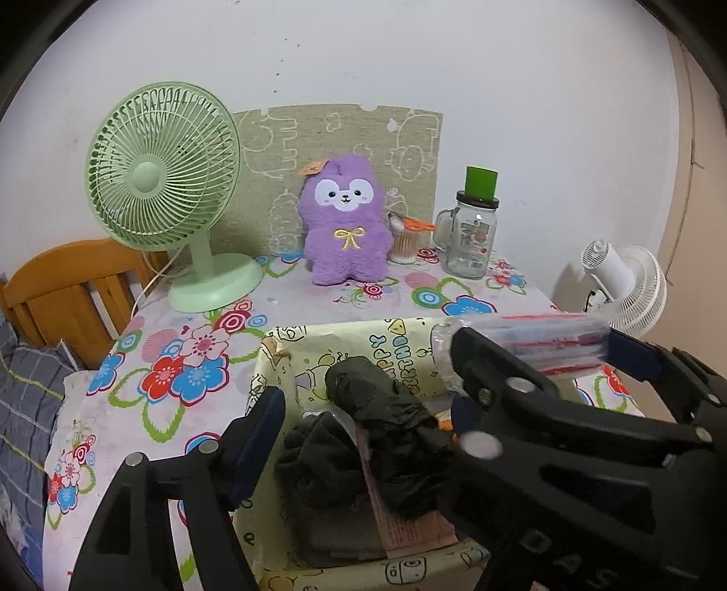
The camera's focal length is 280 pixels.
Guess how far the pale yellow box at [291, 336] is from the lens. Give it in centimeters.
Roughly 18.0 centimetres
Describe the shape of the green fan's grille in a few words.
Round, like a disc
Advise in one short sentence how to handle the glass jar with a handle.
Grip it gently but securely and keep it upright, since glass can break.
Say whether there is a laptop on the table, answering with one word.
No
